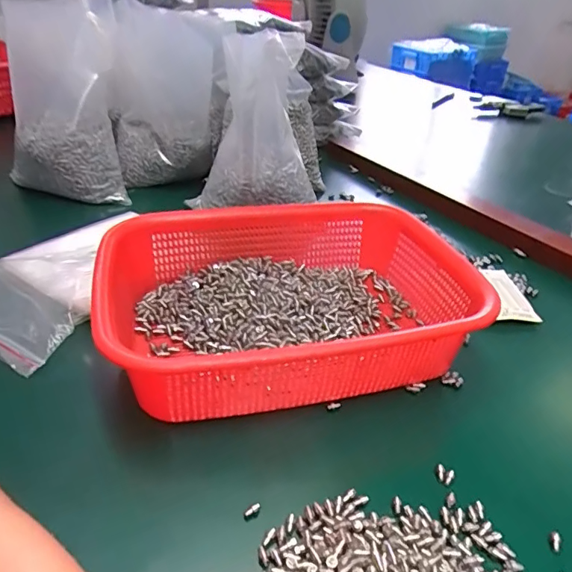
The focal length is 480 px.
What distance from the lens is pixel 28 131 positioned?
57.2 cm

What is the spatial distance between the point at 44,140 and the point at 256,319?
391 mm

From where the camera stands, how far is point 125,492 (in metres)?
0.326

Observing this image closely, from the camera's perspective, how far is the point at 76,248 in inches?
19.34

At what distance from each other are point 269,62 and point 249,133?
7.5 centimetres

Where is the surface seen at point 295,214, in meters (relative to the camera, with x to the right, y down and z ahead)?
(0.009, -0.069, 0.459)

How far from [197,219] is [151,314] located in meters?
0.097

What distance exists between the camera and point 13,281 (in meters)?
0.449

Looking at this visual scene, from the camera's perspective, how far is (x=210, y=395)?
301 millimetres

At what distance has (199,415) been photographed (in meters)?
0.314

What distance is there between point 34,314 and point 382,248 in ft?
1.061

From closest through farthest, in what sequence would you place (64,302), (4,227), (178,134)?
(64,302) < (178,134) < (4,227)

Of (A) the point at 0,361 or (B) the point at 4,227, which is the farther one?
(B) the point at 4,227

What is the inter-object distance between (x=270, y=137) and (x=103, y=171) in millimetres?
230

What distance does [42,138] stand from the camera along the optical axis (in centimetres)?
58.2

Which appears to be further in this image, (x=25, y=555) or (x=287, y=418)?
(x=287, y=418)

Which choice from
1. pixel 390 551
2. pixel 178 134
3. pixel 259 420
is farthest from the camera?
pixel 178 134

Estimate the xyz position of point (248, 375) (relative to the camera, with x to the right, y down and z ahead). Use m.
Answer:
(-0.024, 0.056, 0.298)

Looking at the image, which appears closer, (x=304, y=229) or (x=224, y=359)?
(x=224, y=359)

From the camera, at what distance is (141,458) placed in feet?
1.087

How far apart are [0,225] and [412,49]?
213.8 cm

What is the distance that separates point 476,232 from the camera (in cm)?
59.1

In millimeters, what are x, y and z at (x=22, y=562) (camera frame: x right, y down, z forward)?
(-106, 111, 191)
